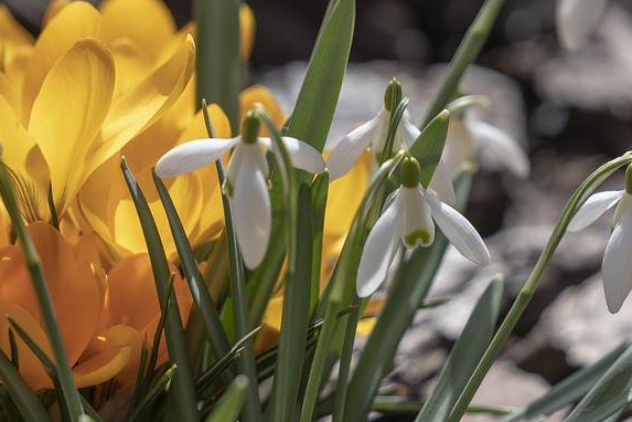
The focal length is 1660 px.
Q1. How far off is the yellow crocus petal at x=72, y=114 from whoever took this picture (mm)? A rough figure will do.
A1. approximately 298 mm

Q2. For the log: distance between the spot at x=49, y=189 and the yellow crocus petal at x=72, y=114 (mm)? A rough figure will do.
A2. approximately 17 mm

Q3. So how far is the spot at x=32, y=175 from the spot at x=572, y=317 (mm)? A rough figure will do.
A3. approximately 189 mm

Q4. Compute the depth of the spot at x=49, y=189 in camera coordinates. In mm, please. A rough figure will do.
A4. approximately 308 mm

